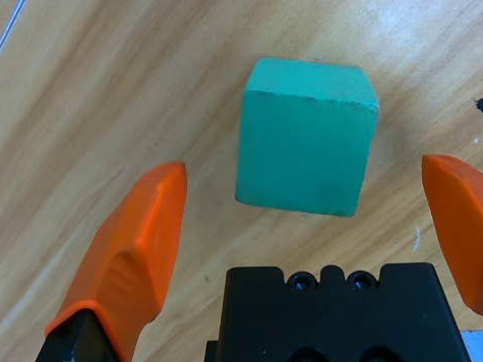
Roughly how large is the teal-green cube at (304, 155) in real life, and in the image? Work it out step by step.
Actual size ≈ 5.3 cm
Edge pixels: (298, 211), (315, 63)
Size in pixels = √((315 - 298)² + (211 - 63)²) = 149 px
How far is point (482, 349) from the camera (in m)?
0.070
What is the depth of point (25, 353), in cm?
24.3
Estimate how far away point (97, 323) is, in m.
0.079
